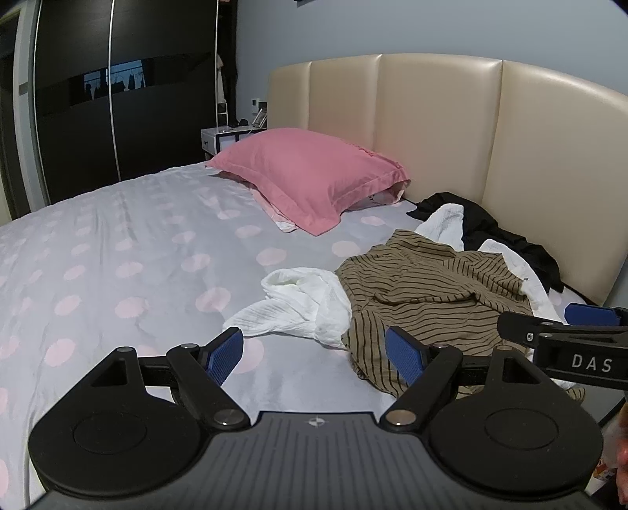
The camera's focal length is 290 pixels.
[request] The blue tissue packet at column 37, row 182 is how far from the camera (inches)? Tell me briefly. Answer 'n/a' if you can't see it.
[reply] n/a
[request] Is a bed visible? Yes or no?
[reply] yes
